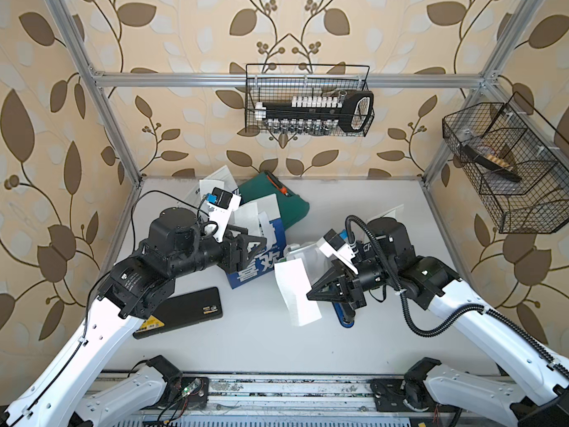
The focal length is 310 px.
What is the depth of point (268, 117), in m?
0.872
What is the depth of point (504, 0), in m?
0.788
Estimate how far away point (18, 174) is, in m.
0.689
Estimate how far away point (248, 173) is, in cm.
122.2
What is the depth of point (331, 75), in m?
0.931
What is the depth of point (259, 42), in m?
0.866
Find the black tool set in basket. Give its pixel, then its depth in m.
(352, 110), 0.856 m
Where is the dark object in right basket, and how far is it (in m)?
(507, 174), 0.776 m
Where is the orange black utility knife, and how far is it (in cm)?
(269, 175), 110.2 cm
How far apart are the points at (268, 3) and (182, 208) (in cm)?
63.2
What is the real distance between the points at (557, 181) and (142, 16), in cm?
108.9
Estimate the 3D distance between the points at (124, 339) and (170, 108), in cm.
79.9
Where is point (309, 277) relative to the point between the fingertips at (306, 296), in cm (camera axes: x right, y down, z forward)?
0.5, -3.9, -0.8
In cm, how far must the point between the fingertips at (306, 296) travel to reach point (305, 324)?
6.2
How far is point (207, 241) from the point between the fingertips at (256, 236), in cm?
12.6
